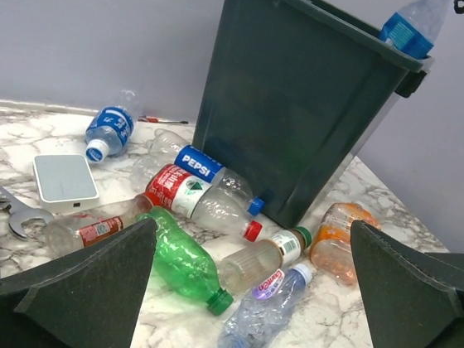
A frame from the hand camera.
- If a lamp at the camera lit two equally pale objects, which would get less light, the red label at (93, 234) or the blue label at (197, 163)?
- The blue label
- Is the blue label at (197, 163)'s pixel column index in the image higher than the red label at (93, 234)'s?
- Yes
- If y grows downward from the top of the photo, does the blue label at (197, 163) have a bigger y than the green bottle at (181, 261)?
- No
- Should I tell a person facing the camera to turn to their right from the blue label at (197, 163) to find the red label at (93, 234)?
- Yes
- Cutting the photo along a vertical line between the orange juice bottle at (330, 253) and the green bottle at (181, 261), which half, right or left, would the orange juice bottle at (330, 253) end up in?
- Right
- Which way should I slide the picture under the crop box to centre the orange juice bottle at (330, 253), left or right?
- Left
